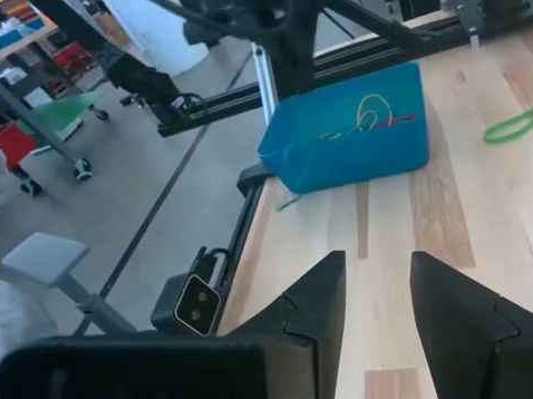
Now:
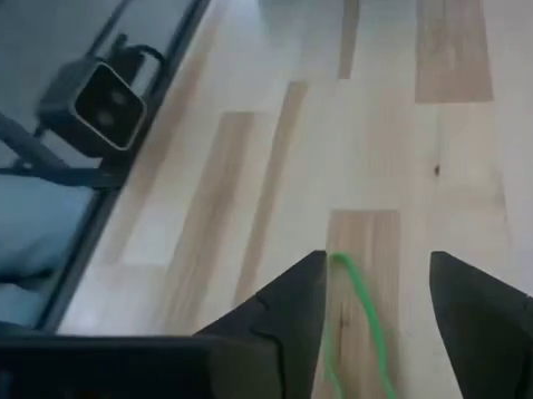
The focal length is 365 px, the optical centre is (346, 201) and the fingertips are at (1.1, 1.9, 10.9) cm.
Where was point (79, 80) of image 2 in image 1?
[179, 293]
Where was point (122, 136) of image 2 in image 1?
[205, 325]
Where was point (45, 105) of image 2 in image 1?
[156, 314]
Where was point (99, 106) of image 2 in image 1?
[191, 307]
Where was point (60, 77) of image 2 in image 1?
[166, 292]
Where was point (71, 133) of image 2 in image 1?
[172, 330]
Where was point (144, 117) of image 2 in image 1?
[219, 304]
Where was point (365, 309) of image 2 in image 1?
out of view
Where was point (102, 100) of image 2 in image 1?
[192, 302]
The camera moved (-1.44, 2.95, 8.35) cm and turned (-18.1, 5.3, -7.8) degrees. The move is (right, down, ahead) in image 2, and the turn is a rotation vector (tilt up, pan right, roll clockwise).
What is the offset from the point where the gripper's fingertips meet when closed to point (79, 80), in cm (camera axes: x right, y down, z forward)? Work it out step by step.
Match in image 1: (179, 293)
Lens distortion: small
Corrected for the turn = (179, 293) rotated by (18.1, -5.3, 7.8) degrees = (136, 151)
Parallax in y = 151 - 80 = 71 px
Pixels from centre = 151 - 201 = -50 px
Depth = (focal length * move down - pixels from centre * move ahead) / parallax = (365 * 2.95 - (-50) * 8.35) / 71 = (1076.75 - (-417.5)) / 71 = 1494.25 / 71 = 21.0 cm
Right of the camera: about -15.5 cm
Down from the camera: about -7.1 cm
From the fingertips = (right, down, depth) - fingertips = (-15.5, -7.1, 21.0) - (1.1, 1.9, 10.9) = (-16.6, -9.0, 10.1) cm
Between the fingers? no
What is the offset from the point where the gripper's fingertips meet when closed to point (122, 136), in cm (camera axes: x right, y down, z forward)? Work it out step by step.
Match in image 1: (205, 325)
Lens distortion: small
Corrected for the turn = (205, 325) rotated by (18.1, -5.3, 7.8) degrees = (164, 186)
Parallax in y = 186 - 136 = 50 px
Pixels from centre = 186 - 201 = -15 px
Depth = (focal length * move down - pixels from centre * move ahead) / parallax = (365 * 2.95 - (-15) * 8.35) / 50 = (1076.75 - (-125.25)) / 50 = 1202 / 50 = 24.0 cm
Right of the camera: about -14.9 cm
Down from the camera: about -4.3 cm
From the fingertips = (right, down, depth) - fingertips = (-14.9, -4.3, 24.0) - (1.1, 1.9, 10.9) = (-16.0, -6.2, 13.1) cm
Between the fingers? no
